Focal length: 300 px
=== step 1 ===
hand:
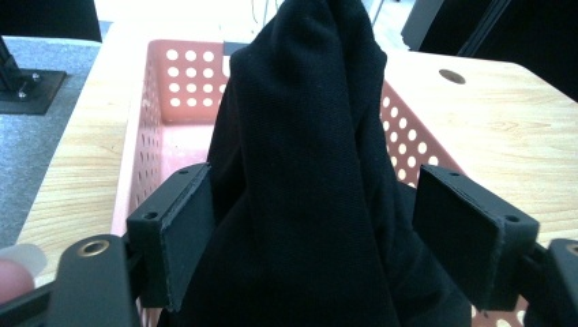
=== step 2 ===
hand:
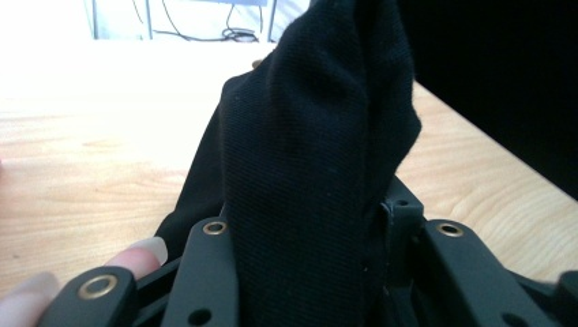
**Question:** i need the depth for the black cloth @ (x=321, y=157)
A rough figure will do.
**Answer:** ~5cm

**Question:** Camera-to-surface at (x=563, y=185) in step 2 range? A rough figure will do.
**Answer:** ~87cm

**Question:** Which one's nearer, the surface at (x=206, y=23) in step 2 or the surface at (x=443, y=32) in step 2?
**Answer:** The surface at (x=443, y=32) in step 2

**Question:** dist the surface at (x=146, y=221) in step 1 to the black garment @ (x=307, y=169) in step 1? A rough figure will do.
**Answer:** ~4cm

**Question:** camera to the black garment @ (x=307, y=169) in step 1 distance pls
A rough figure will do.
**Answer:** ~9cm

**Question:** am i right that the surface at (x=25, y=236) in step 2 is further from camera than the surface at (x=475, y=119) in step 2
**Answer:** No

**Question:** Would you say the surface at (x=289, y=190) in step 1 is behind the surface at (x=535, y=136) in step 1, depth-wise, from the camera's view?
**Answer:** No

